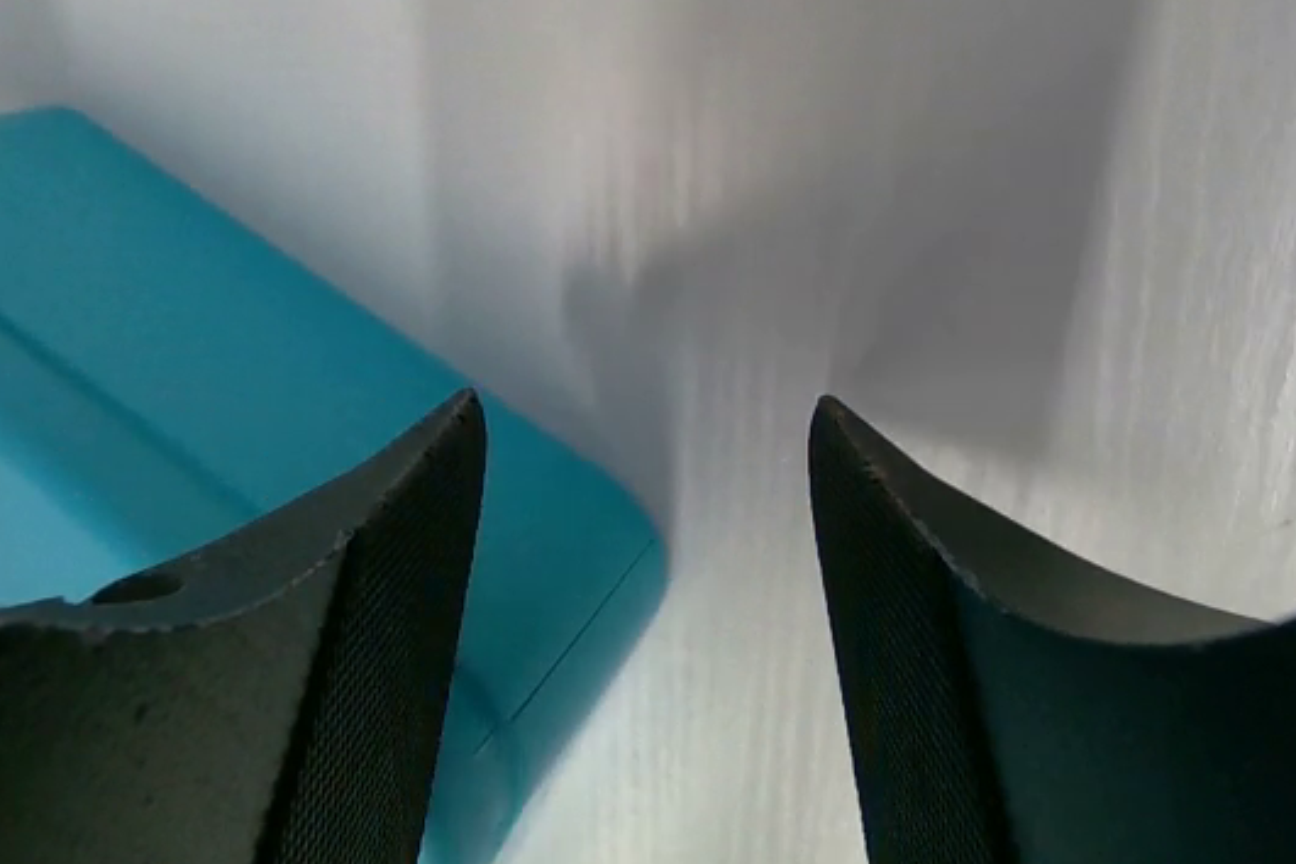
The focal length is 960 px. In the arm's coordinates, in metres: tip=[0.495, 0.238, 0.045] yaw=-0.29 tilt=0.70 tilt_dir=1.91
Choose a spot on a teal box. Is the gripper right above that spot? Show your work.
Teal box: pixel (118, 377)
Where the gripper would land: (691, 379)
Offset right in the image ≈ -0.082 m
Offset up in the image ≈ 0.003 m
Image right, in the arm's axes = (cos(yaw), sin(yaw)) = (cos(-0.29), sin(-0.29)) = (0.958, -0.286)
Image up, in the arm's axes = (-sin(yaw), cos(yaw)) = (0.286, 0.958)
Move = offset right · image right + offset up · image up = -0.082 · (0.958, -0.286) + 0.003 · (0.286, 0.958) = (-0.078, 0.026) m
Goal = tip + move = (0.495, 0.238) + (-0.078, 0.026) = (0.417, 0.264) m
Length of the move = √((-0.078)² + 0.026²) = 0.082 m
Lined up (within 0.02 m)? 0.082 ≥ 0.02, so no
